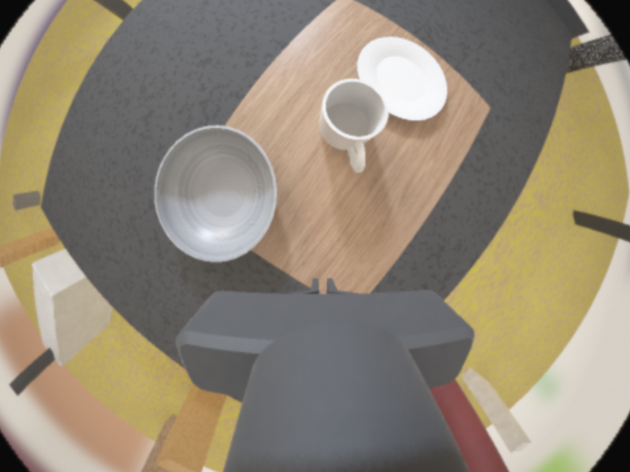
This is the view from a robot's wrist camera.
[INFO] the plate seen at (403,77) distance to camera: 282 mm
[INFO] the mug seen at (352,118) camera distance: 299 mm
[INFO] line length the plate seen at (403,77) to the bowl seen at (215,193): 353 mm
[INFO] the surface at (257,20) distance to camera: 253 mm
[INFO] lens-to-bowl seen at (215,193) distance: 319 mm
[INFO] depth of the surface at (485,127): 304 mm
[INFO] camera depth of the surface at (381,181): 326 mm
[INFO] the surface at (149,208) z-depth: 324 mm
